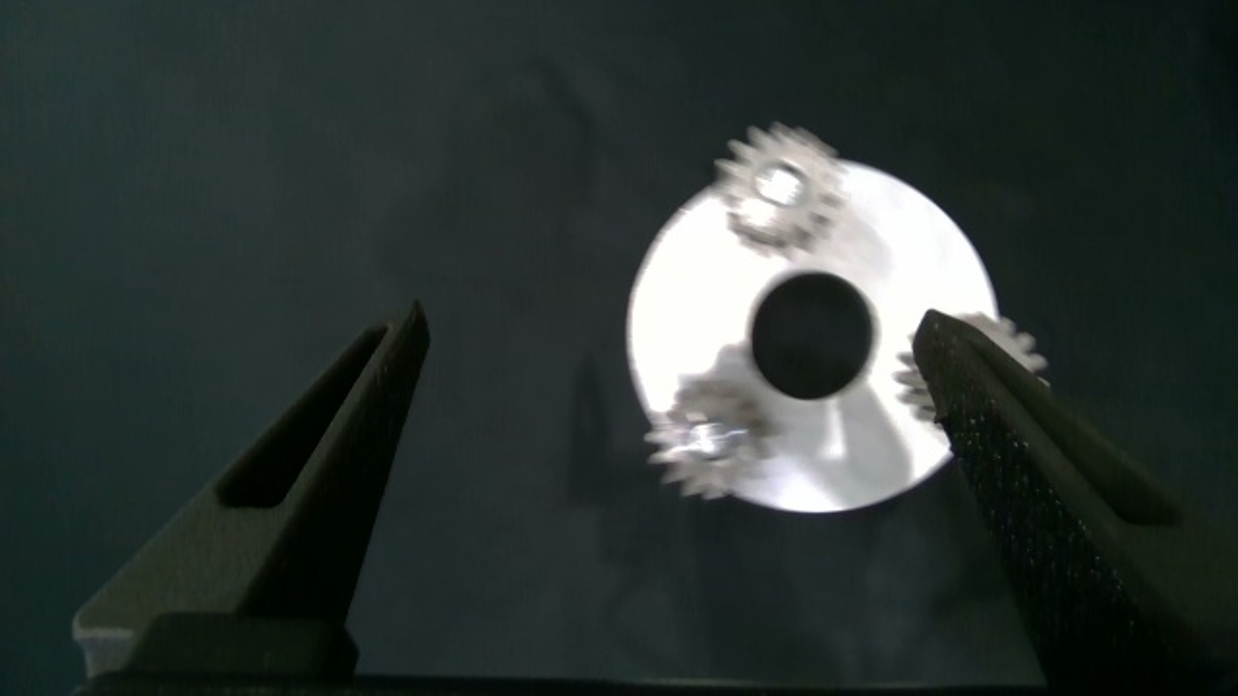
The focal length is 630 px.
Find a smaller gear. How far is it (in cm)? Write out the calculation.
Position in the image: (776, 186)
Edge pixels: (716, 191), (836, 183)
Apparent span = sqrt((836 - 716)^2 + (191 - 183)^2) = 120 px
True span: about 4.0 cm
Distance = focal length * true span / apparent span = 630 * 4.0 / 120 = 21.0 cm
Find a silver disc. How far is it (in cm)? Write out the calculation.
Position in the image: (854, 445)
Edge pixels: (745, 499), (861, 165)
Apparent span = sqrt((861 - 745)^2 + (499 - 165)^2) = 354 px
True span: about 13.5 cm
Distance = focal length * true span / apparent span = 630 * 13.5 / 354 = 24.0 cm
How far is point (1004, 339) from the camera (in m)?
0.210
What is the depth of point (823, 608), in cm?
24.7
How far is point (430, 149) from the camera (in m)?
0.270
